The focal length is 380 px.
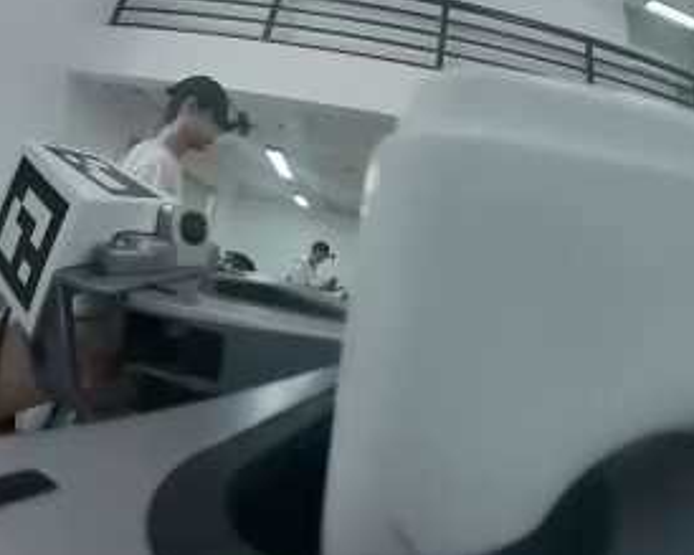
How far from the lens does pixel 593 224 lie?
0.054 metres

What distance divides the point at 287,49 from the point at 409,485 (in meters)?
2.961

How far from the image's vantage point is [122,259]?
152 millimetres

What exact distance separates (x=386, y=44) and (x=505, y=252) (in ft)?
10.027

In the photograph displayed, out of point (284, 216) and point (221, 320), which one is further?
point (284, 216)

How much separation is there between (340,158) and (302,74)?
1180 mm

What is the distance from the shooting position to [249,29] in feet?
8.308

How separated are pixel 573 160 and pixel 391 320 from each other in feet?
0.133

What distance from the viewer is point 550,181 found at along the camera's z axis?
5.4 cm

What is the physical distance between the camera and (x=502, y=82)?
5.5 cm

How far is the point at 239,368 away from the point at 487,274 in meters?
0.105

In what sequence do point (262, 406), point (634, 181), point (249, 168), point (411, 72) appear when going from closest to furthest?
1. point (634, 181)
2. point (262, 406)
3. point (411, 72)
4. point (249, 168)

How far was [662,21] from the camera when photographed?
2516 mm

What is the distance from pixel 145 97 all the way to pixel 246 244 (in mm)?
2563

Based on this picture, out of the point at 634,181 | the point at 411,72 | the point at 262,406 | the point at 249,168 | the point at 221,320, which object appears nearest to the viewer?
the point at 634,181

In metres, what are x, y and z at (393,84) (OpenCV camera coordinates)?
(0.310, -1.378, 2.501)

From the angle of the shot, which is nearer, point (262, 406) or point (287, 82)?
point (262, 406)

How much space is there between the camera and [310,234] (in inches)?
203.71

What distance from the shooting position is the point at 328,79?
2.497 m

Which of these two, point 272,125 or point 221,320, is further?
point 272,125

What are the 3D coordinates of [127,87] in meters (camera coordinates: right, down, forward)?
(-1.850, -1.434, 2.731)

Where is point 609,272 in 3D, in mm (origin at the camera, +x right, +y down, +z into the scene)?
(43, 1, 55)

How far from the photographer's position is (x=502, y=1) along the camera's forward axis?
2.475m
